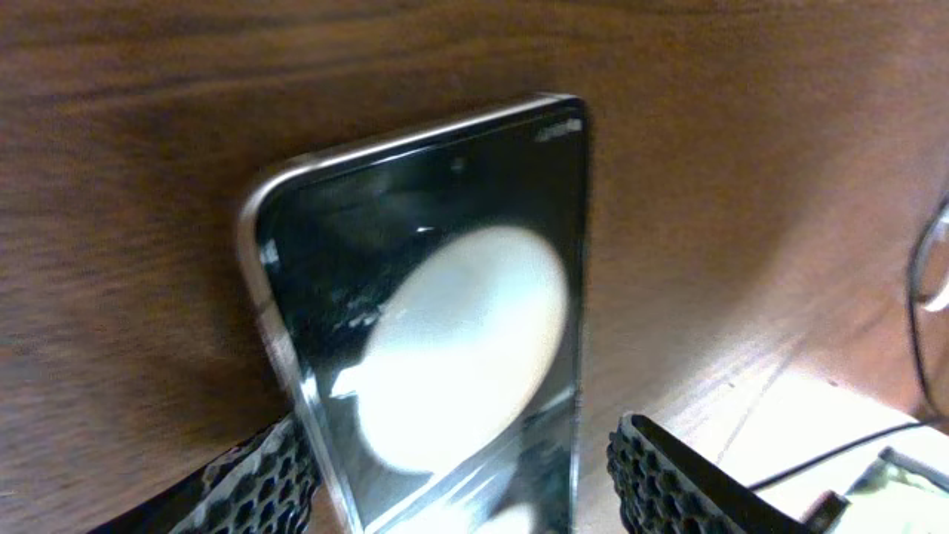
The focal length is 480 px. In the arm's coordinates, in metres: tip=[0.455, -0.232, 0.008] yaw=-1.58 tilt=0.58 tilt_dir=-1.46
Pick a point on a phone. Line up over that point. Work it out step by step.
Phone: at (412, 229)
Spot straight below the gripper: (443, 408)
Offset right in the image ≈ -0.006 m
Offset up in the image ≈ 0.042 m
Image right, in the arm's axes = (cos(yaw), sin(yaw)) = (cos(-1.58), sin(-1.58)) = (-0.009, -1.000)
Image up, in the arm's axes = (-sin(yaw), cos(yaw)) = (1.000, -0.009)
Move = offset right * image right + offset up * image up = -0.006 * (-0.009, -1.000) + 0.042 * (1.000, -0.009) = (0.042, 0.006) m
Goal = tip + move = (0.455, -0.232) + (0.042, 0.006) = (0.497, -0.226) m
Distance to move = sqrt(0.042^2 + 0.006^2) = 0.042 m
Lined up before moving (within 0.02 m)? 0.042 >= 0.02, so no
